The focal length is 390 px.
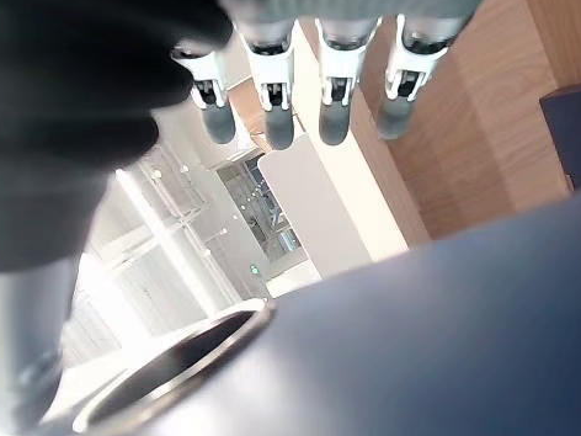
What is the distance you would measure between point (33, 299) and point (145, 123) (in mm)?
58

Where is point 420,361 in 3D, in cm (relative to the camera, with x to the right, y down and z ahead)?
(2.7, 3.0, 8.0)

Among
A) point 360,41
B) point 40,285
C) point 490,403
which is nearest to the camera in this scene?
point 490,403

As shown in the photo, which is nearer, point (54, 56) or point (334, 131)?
point (54, 56)

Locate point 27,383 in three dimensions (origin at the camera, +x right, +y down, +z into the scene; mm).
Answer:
(-85, 54, 117)

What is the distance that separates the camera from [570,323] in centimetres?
7.3

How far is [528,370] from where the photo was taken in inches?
2.65

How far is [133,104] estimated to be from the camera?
0.284ft

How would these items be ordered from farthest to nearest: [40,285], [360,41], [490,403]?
[360,41] > [40,285] > [490,403]

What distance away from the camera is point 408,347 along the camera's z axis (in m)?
0.085

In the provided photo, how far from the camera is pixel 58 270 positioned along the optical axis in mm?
101

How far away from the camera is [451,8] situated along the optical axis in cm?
11.3

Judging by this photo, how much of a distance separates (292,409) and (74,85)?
0.081 meters

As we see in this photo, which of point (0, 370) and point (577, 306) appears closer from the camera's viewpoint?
point (577, 306)

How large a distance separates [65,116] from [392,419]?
0.288 ft

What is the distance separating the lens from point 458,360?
0.076m

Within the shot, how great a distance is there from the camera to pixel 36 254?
0.094m

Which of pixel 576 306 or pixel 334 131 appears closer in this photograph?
pixel 576 306

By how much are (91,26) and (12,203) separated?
0.136ft

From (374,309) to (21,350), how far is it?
0.104m

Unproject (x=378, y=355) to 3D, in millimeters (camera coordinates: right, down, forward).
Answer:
(20, 31, 87)

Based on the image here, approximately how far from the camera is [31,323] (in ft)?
0.345

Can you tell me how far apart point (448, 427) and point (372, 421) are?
13mm
